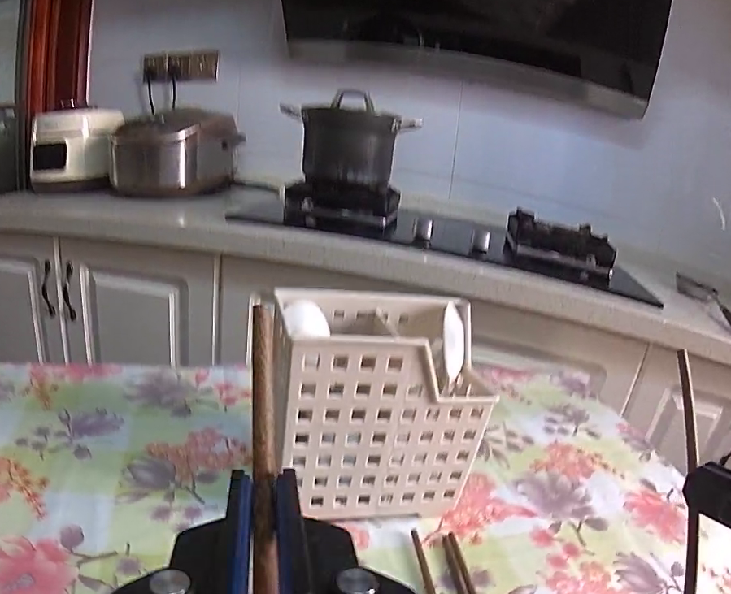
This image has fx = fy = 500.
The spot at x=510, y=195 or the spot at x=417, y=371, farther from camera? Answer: spot at x=510, y=195
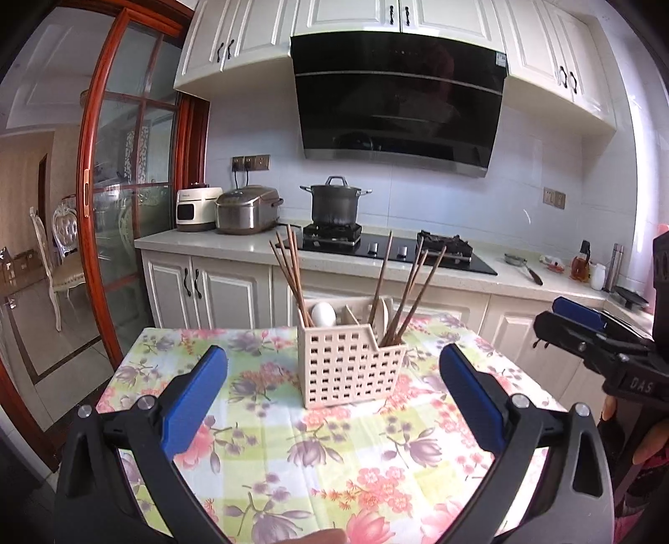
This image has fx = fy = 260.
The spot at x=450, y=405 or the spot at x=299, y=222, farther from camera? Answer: spot at x=299, y=222
